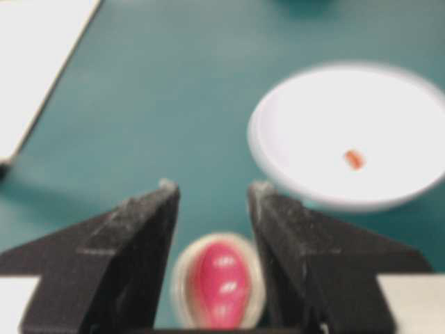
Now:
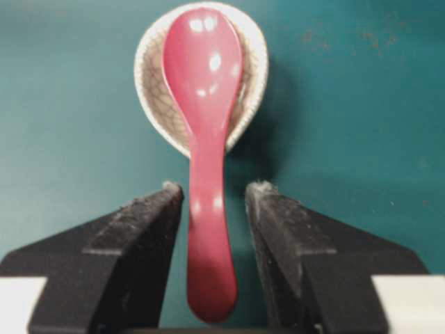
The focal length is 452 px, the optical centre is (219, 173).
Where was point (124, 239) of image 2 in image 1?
on the gripper
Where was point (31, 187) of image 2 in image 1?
out of view
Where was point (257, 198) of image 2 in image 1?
on the gripper
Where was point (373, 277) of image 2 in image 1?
on the gripper
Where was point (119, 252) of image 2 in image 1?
on the gripper
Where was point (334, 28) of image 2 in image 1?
hidden
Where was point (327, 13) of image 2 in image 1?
hidden
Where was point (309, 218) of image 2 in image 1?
on the gripper
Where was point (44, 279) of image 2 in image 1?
on the gripper
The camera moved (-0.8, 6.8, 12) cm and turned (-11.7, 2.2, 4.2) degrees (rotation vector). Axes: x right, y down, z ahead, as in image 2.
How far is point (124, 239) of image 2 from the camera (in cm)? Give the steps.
Match in image 1: it moves with the camera, so can't triangulate
Estimated depth: about 9.5 cm
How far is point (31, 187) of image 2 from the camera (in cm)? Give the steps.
Match in image 1: out of view, so can't triangulate
Estimated depth: about 22.4 cm
